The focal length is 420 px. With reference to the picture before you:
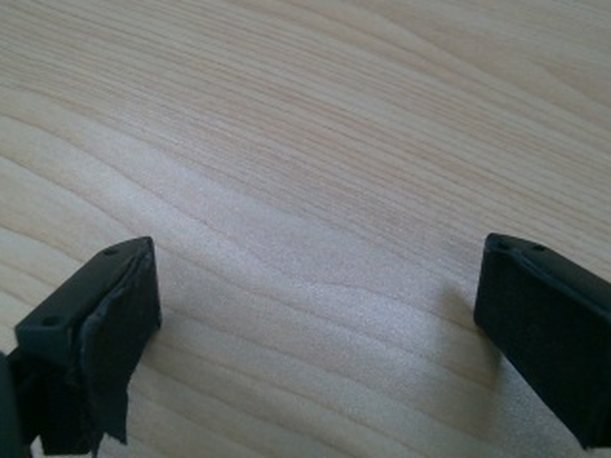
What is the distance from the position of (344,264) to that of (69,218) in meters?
0.078

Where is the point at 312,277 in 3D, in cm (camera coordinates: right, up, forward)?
(0.2, -1.3, 10.9)

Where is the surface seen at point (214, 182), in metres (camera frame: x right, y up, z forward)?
(-0.027, 0.014, 0.121)

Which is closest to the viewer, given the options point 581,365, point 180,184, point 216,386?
point 581,365

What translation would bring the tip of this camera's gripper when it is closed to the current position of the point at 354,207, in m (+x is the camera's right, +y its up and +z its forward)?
(0.011, 0.013, 0.007)

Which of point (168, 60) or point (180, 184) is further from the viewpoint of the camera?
point (168, 60)

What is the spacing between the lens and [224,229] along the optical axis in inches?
4.49

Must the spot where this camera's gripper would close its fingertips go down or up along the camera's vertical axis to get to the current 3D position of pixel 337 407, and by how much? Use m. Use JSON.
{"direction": "down", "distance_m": 0.034}

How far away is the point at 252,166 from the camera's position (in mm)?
125

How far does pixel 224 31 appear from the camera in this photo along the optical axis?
15.5 centimetres

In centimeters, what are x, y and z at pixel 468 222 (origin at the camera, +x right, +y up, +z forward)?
(4.6, 0.2, 11.9)

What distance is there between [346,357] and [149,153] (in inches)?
3.27

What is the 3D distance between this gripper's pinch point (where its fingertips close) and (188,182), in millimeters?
43

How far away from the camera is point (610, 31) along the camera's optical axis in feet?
0.535

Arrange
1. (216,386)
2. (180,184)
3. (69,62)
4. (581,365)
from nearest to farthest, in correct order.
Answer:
(581,365)
(216,386)
(180,184)
(69,62)

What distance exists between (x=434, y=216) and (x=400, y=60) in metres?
0.065

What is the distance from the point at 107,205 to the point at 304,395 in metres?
0.075

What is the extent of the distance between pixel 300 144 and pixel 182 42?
0.211 ft

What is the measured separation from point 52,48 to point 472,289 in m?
0.163

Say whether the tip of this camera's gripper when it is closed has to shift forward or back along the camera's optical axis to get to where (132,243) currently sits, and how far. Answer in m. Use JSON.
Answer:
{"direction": "back", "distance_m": 0.029}

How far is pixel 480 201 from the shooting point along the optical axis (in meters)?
0.123

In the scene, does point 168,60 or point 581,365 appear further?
point 168,60

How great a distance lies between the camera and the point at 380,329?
0.103 m

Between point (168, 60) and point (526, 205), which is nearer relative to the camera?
point (526, 205)

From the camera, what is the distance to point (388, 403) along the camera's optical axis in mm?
95

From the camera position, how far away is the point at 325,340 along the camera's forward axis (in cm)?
10.1

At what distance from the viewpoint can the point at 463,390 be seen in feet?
0.320
